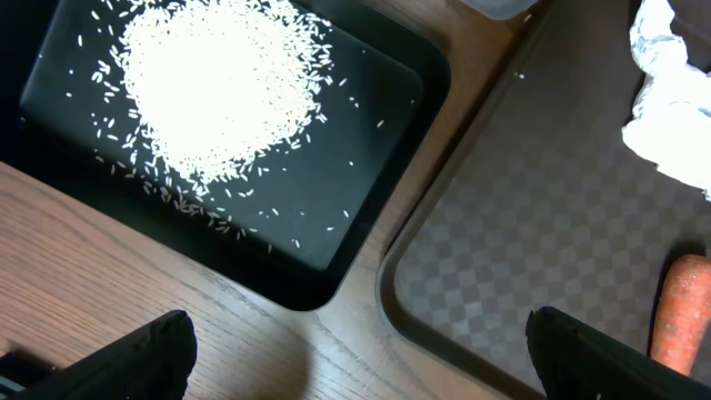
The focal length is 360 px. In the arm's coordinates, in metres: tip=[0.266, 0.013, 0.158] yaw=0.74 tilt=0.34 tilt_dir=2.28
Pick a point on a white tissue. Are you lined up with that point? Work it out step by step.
White tissue: at (668, 132)
Going straight down, the gripper lands at: (355, 221)
Gap right in the image ~ 0.212 m
Gap up in the image ~ 0.064 m
Image right, in the arm's axes = (cos(yaw), sin(yaw)) = (cos(0.74), sin(0.74)) = (0.738, 0.674)
Image up, in the arm's axes = (-sin(yaw), cos(yaw)) = (-0.674, 0.738)
Move = gap right * image right + gap up * image up = 0.212 * (0.738, 0.674) + 0.064 * (-0.674, 0.738) = (0.113, 0.190) m
Target = tip + move = (0.266, 0.013) + (0.113, 0.190) = (0.379, 0.203) m
Length of the move = sqrt(0.113**2 + 0.190**2) = 0.221 m
Lined up (within 0.02 m)? 0.221 >= 0.02, so no
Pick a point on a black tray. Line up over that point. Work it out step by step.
Black tray: at (389, 60)
Going straight down, the gripper lands at: (355, 221)
Gap right in the image ~ 0.022 m
Gap up in the image ~ 0.111 m
Image right, in the arm's axes = (cos(yaw), sin(yaw)) = (cos(0.74), sin(0.74)) = (0.738, 0.674)
Image up, in the arm's axes = (-sin(yaw), cos(yaw)) = (-0.674, 0.738)
Move = gap right * image right + gap up * image up = 0.022 * (0.738, 0.674) + 0.111 * (-0.674, 0.738) = (-0.059, 0.097) m
Target = tip + move = (0.266, 0.013) + (-0.059, 0.097) = (0.207, 0.110) m
Length of the move = sqrt((-0.059)**2 + 0.097**2) = 0.114 m
Lined up before moving (within 0.02 m)? 0.114 >= 0.02, so no
